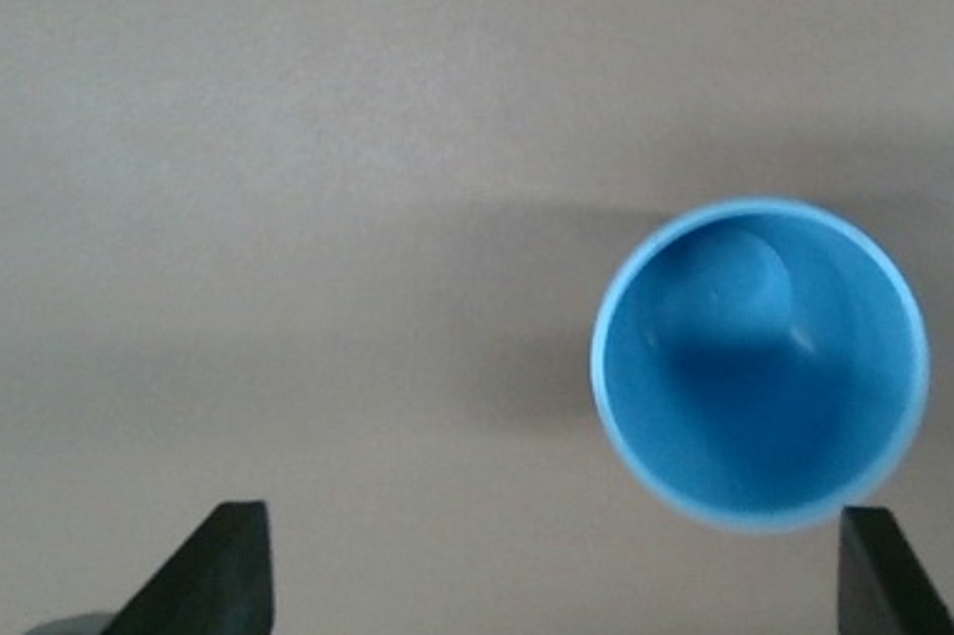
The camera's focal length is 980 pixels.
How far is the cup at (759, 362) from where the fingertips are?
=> 190 mm.
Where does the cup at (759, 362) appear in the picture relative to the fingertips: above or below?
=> Above.
